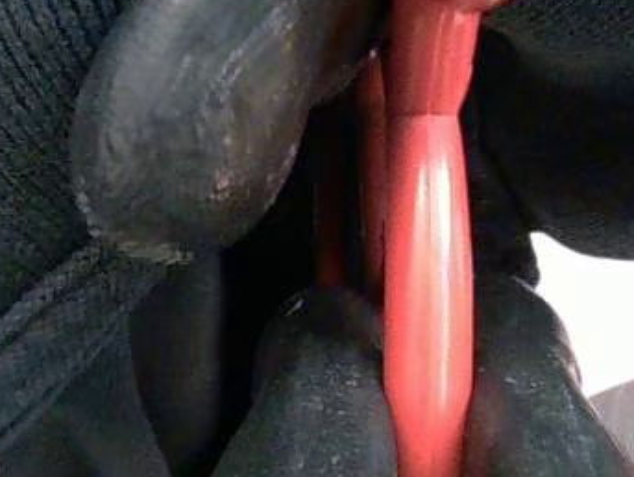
Where along the depth axis is the point at 350,433, counting from the camera (centimeters)? Format: JSON
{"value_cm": 6.2}

So is the point at 409,132 further from the camera than 20 cm, would you say? Format: JSON
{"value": false}

How far does the point at 289,422 lie from the point of view of this shot (centimeters)? Format: JSON
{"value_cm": 6.4}

Depth-wise, which is further back, the point at 529,37 or the point at 389,243? Format: JSON
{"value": "point at 529,37"}

